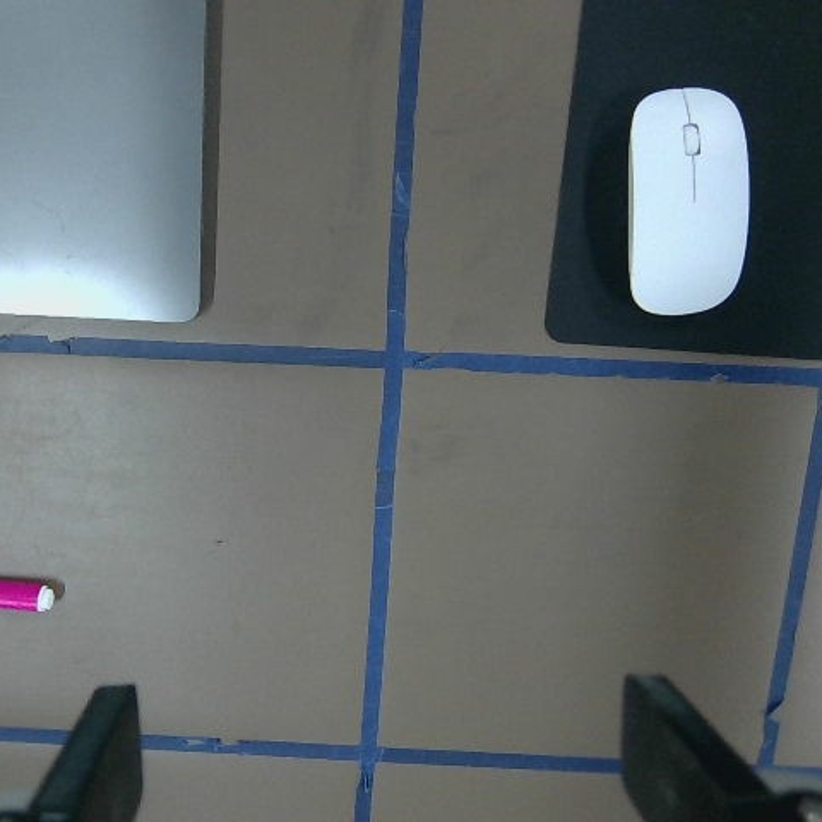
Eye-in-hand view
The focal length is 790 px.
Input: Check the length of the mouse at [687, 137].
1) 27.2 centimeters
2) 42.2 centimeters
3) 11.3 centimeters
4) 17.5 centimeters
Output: 3
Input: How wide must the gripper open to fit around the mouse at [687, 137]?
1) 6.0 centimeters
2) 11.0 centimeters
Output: 1
